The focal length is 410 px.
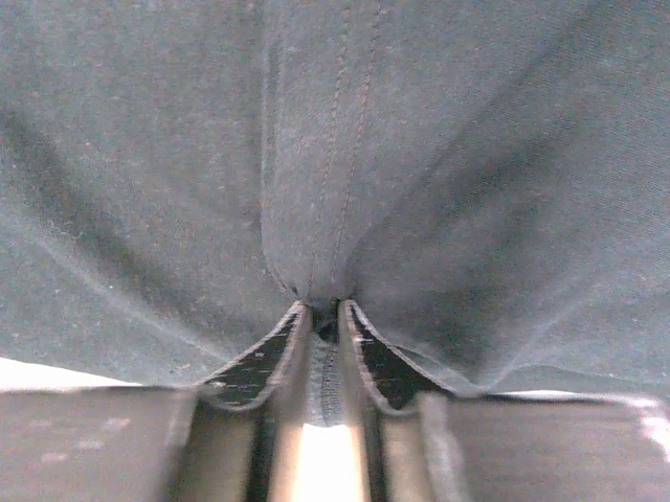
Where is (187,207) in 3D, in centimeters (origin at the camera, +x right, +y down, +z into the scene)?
(-4.6, -1.5, 12.9)

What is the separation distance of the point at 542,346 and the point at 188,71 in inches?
5.60

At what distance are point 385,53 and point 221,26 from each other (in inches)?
1.63

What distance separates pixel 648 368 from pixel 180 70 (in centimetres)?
18.3

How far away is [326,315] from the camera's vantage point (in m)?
0.14

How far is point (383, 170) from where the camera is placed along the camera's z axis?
0.373ft

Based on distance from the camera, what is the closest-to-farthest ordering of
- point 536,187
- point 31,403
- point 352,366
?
point 31,403, point 352,366, point 536,187

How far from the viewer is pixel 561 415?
0.107 feet

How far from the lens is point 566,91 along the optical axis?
107mm

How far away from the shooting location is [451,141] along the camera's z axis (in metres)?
0.11

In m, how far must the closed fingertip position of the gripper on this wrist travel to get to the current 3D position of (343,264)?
0.03

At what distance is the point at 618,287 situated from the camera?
131mm

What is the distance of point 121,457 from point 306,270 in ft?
0.33

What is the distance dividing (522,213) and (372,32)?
0.07 meters

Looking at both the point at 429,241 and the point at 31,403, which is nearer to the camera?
the point at 31,403

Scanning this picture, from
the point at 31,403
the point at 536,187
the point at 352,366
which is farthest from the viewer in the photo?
the point at 536,187

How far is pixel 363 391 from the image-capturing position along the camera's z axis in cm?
7.5

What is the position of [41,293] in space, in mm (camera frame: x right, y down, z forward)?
(-106, 14, 147)

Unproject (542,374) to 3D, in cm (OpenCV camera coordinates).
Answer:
(8.0, 4.7, 15.7)

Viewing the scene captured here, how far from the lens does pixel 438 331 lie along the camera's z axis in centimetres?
14.3

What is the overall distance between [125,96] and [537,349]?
0.504 feet

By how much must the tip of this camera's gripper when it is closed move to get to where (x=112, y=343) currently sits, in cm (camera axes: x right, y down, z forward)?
(-8.3, 1.5, 1.0)

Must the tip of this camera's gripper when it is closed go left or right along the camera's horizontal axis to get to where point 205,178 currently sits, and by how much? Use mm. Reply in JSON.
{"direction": "left", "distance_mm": 35}

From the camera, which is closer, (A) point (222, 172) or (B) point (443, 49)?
(B) point (443, 49)

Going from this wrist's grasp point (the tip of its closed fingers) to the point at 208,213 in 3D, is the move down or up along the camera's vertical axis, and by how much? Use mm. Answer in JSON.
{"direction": "up", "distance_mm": 33}

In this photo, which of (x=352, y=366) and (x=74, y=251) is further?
(x=74, y=251)

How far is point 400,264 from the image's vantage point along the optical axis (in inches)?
5.22
